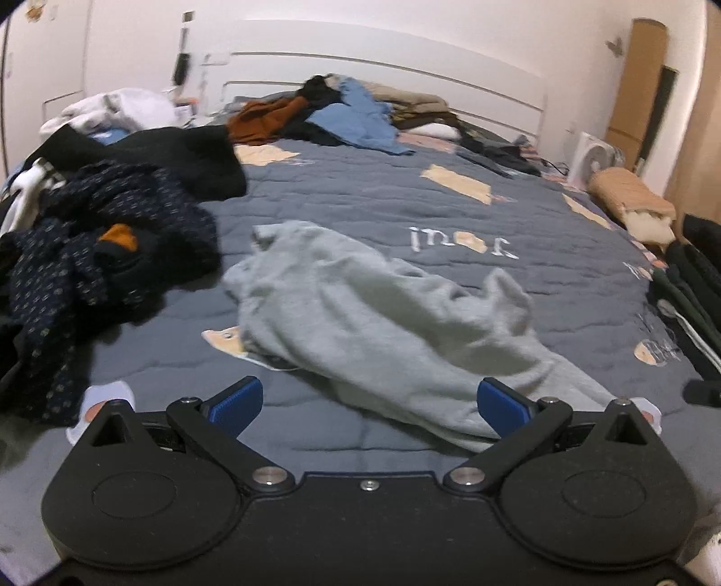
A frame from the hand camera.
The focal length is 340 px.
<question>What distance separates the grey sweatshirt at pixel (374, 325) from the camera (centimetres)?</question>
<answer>24.2 centimetres</answer>
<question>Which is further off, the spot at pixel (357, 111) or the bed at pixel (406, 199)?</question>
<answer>the spot at pixel (357, 111)</answer>
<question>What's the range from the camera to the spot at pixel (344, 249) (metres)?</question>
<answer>0.262 metres</answer>
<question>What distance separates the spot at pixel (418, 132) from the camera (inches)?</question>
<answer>52.4 inches</answer>
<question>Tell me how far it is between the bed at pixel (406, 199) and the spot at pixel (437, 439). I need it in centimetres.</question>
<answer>51.3 centimetres</answer>
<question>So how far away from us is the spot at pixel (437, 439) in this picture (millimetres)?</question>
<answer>245 millimetres</answer>
